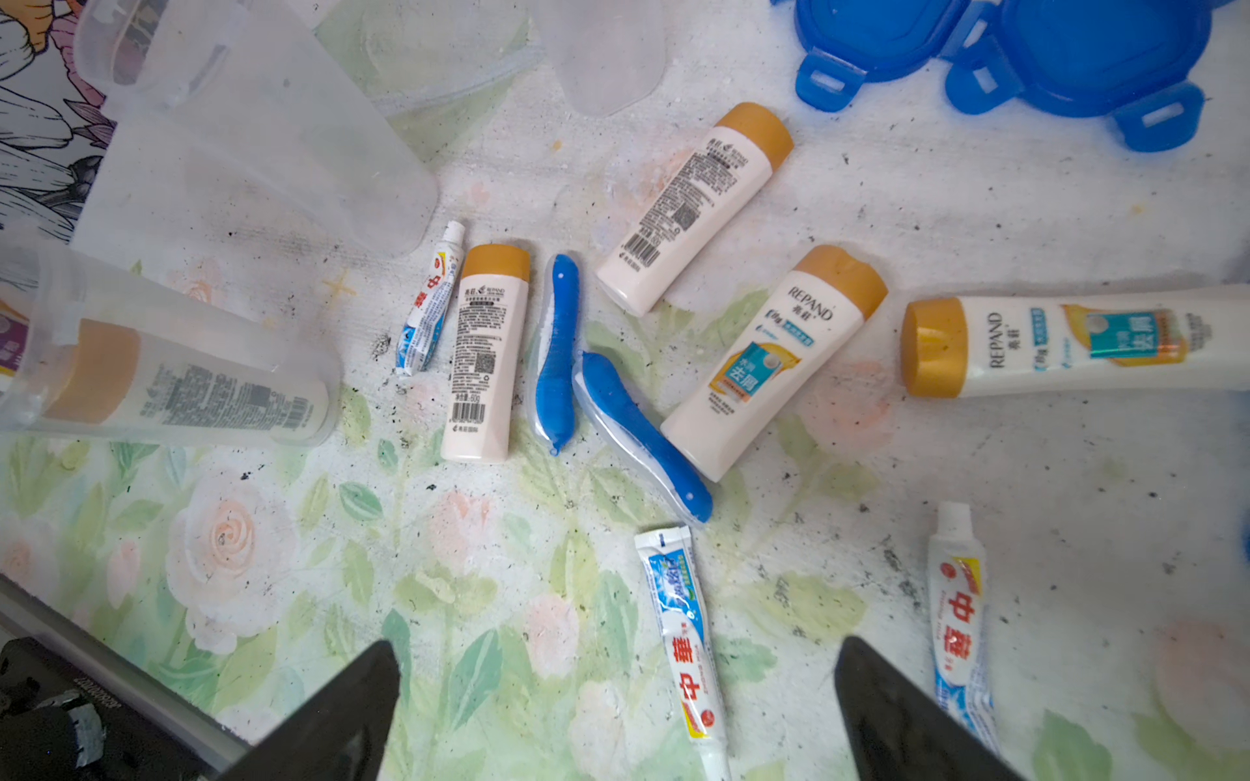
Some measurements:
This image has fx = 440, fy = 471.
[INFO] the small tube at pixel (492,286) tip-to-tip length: 11.7 centimetres
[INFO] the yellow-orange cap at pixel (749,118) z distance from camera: 22.9 centimetres
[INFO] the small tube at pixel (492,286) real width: 3.5 centimetres
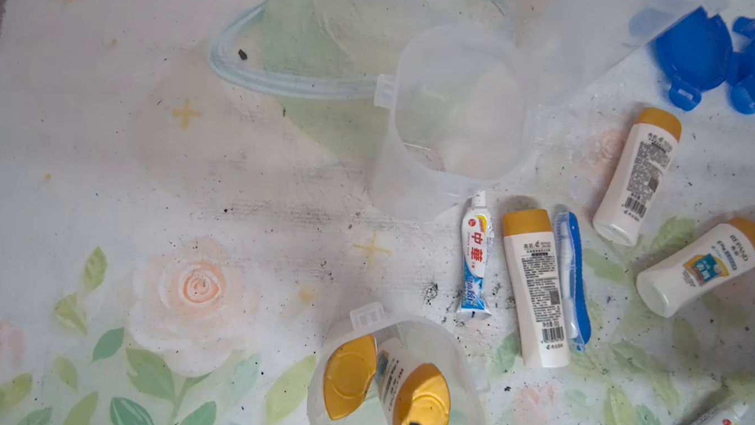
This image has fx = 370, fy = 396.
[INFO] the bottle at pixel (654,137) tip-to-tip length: 12.2 centimetres
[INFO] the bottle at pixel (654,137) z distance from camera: 32.8 centimetres
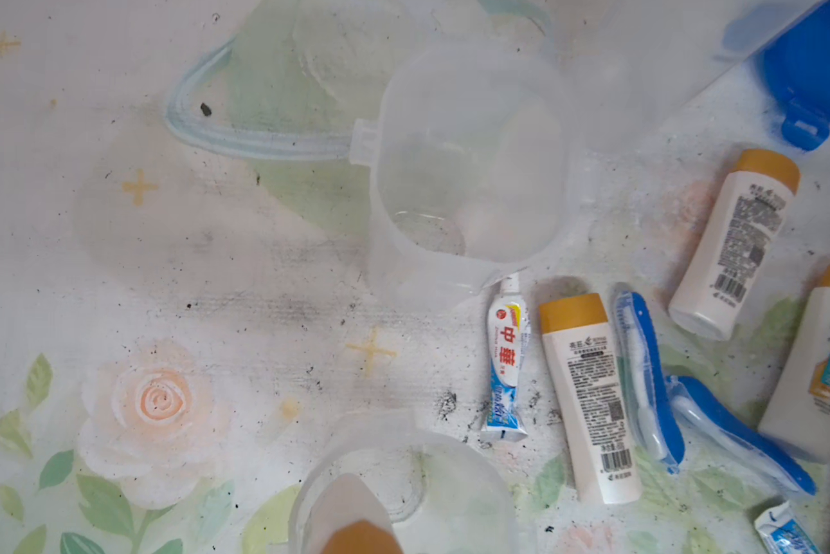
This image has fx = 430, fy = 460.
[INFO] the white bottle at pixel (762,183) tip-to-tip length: 12.1 centimetres
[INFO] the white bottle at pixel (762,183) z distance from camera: 27.4 centimetres
